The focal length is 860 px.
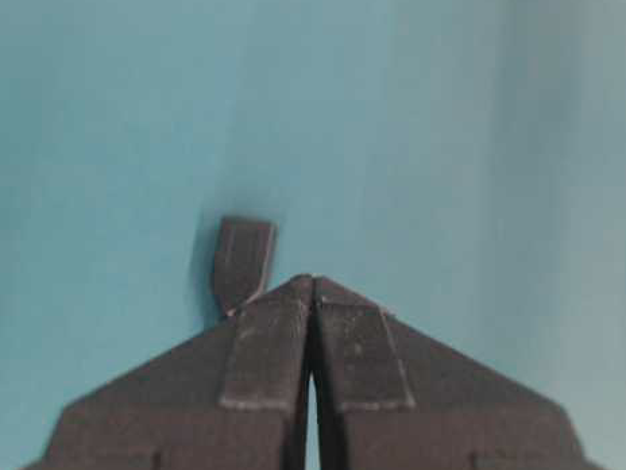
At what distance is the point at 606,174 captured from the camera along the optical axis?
29.9 centimetres

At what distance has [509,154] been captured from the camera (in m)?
0.295

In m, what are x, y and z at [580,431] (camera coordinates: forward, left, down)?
(0.279, -0.087, 0.063)

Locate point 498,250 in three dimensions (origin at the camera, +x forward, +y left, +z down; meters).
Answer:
(0.287, -0.062, 0.005)

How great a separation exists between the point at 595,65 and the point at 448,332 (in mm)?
111

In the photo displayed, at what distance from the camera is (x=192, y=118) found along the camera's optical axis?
0.919 ft

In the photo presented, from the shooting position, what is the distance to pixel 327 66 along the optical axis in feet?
0.955

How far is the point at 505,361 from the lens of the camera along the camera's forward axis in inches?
11.01

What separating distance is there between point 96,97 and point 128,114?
0.46 inches

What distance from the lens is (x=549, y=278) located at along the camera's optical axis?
288 millimetres

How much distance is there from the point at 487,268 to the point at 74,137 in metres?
0.141

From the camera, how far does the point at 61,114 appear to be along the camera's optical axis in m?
0.274

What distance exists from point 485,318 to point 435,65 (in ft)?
0.288

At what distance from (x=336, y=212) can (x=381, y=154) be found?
0.026 metres

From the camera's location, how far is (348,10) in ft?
0.973

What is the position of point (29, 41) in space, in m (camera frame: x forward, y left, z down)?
(0.277, 0.092, -0.063)

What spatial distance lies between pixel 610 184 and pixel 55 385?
195 millimetres

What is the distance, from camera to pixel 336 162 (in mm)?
285
